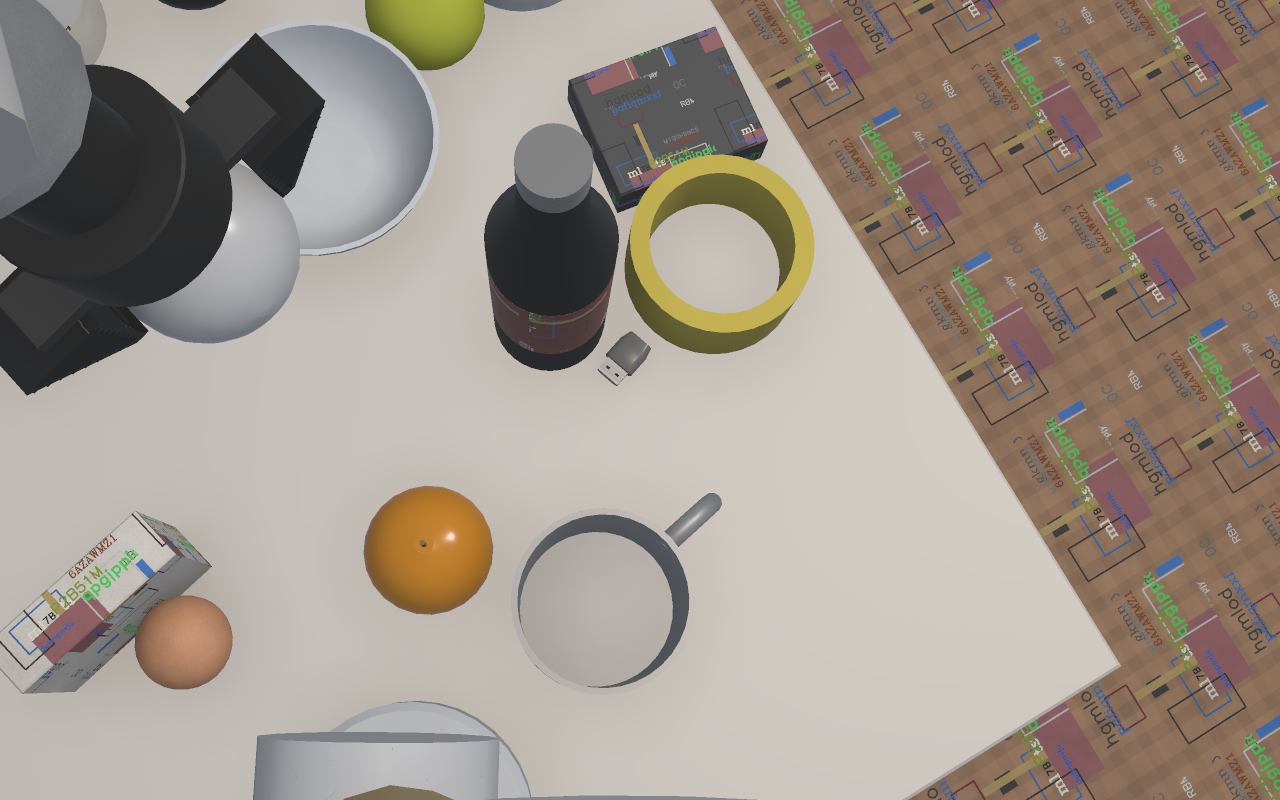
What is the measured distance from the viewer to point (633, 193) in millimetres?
734

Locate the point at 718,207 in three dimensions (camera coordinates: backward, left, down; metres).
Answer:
(-0.762, -0.044, -0.107)

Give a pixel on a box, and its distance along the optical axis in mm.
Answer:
(664,113), 740 mm

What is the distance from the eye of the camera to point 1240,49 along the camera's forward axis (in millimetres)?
1766

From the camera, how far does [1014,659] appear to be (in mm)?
724

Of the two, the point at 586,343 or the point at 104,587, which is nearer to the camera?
the point at 104,587

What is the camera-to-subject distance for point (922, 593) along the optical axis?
72.7 cm

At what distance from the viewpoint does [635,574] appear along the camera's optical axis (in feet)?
2.34

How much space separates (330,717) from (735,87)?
396mm

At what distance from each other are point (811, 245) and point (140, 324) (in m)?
0.35

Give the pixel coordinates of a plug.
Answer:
(624, 358)

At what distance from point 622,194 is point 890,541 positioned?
23.4 cm

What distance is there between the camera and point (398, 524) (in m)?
0.66

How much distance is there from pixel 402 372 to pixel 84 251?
13.22 inches

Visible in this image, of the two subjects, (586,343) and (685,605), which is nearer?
(685,605)

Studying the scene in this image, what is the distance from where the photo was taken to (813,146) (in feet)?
5.57

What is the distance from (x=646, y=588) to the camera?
2.340ft

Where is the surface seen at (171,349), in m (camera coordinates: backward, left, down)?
(-0.724, 0.248, -0.027)

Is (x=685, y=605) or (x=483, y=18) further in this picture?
(x=483, y=18)
